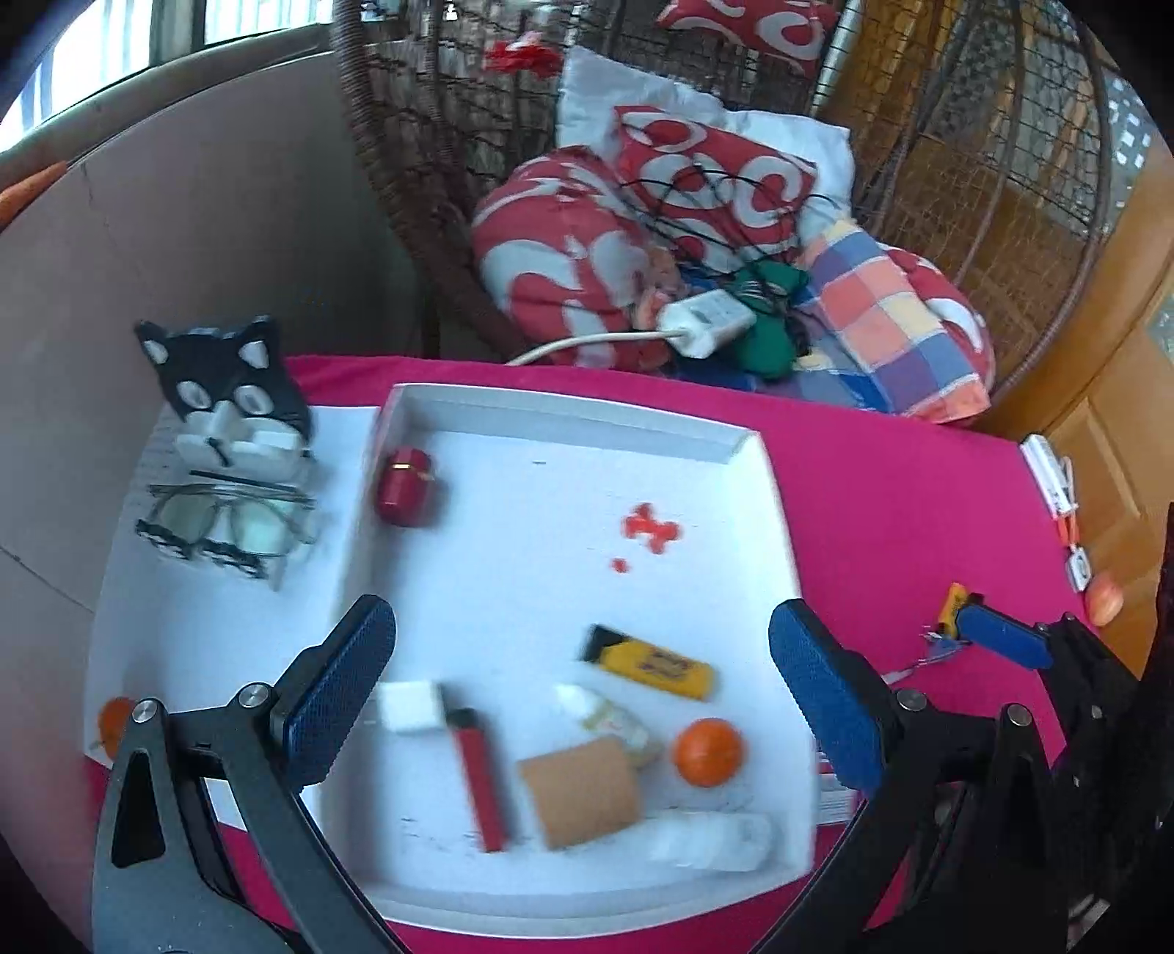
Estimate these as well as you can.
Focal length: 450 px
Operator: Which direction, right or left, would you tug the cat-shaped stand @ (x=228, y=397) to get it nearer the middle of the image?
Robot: Right.
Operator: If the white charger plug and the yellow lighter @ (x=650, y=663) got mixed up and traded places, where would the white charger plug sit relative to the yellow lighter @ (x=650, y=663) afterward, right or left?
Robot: Right.
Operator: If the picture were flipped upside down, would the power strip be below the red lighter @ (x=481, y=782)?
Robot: Yes.
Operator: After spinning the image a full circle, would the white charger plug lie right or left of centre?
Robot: Left.
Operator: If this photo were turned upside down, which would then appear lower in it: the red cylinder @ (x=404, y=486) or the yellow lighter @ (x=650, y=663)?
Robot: The red cylinder.
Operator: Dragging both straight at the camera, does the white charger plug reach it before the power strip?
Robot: Yes.
